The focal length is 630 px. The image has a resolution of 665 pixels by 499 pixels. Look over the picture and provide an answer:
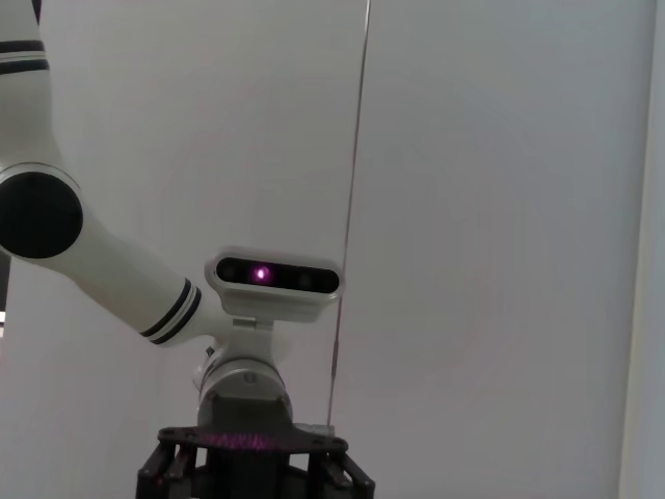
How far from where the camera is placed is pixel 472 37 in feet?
2.443

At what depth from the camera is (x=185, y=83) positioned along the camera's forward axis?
70.0cm

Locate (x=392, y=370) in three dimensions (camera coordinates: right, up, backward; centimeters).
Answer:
(6.1, -13.8, -72.9)

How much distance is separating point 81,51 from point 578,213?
1.963ft

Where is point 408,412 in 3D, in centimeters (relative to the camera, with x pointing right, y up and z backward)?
(8.0, -18.7, -73.2)

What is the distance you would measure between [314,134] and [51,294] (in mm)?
336

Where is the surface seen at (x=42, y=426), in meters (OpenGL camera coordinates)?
(-0.321, -0.190, -0.687)

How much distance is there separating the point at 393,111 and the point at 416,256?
6.69 inches

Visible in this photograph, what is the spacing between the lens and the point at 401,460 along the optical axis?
73.0 centimetres

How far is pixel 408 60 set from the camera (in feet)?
2.406

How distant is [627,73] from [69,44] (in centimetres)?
64.9

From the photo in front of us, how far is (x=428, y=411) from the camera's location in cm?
73.5

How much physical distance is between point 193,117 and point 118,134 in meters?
0.082

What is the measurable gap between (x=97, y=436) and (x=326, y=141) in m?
0.411

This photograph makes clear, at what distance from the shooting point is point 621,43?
2.541 feet

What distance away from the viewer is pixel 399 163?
73.1 cm

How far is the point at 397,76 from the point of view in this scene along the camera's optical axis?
73.1 cm

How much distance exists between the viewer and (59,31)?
26.92 inches
